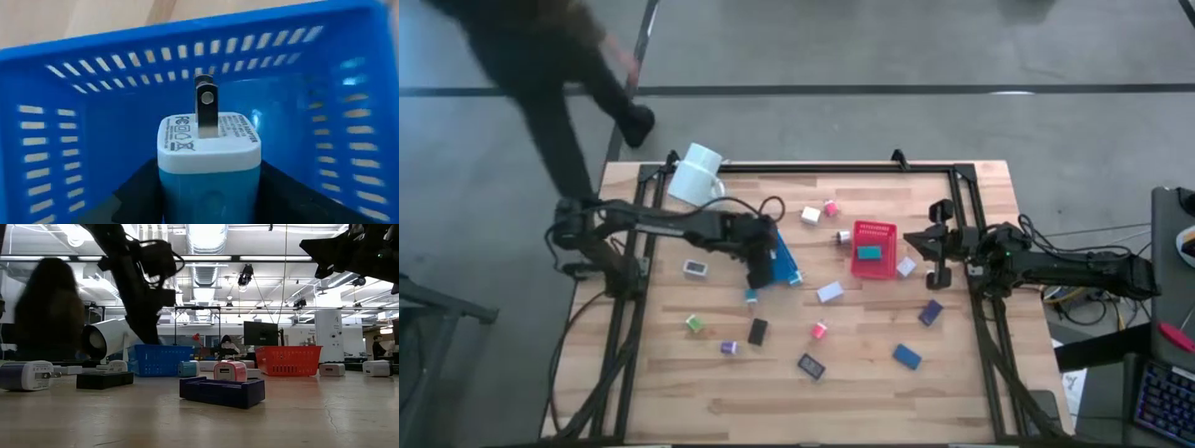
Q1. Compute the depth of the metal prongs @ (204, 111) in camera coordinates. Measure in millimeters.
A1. 85 millimeters

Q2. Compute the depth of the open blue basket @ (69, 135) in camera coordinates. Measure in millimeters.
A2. 141 millimeters

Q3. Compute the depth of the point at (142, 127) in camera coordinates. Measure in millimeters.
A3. 154 millimeters

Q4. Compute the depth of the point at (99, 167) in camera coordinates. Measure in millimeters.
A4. 151 millimeters

